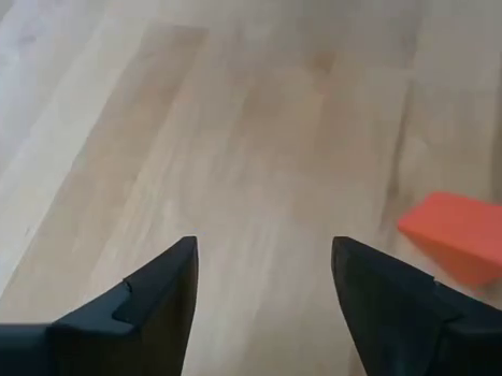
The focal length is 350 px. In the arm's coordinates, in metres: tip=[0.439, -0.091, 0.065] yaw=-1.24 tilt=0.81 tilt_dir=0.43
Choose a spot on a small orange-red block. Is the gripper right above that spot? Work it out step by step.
Small orange-red block: pixel (483, 240)
Going straight down, the gripper lands at: (265, 297)
Gap right in the picture ≈ 0.090 m
Gap up in the picture ≈ 0.015 m
Picture right, in the arm's axes = (cos(yaw), sin(yaw)) = (cos(-1.24), sin(-1.24)) = (0.325, -0.946)
Picture up, in the arm's axes = (-sin(yaw), cos(yaw)) = (0.946, 0.325)
Move = gap right * picture right + gap up * picture up = 0.090 * (0.325, -0.946) + 0.015 * (0.946, 0.325) = (0.043, -0.080) m
Goal = tip + move = (0.439, -0.091) + (0.043, -0.080) = (0.482, -0.171) m
Distance to move = sqrt(0.043^2 + (-0.080)^2) = 0.091 m
Lined up (within 0.02 m)? 0.091 >= 0.02, so no
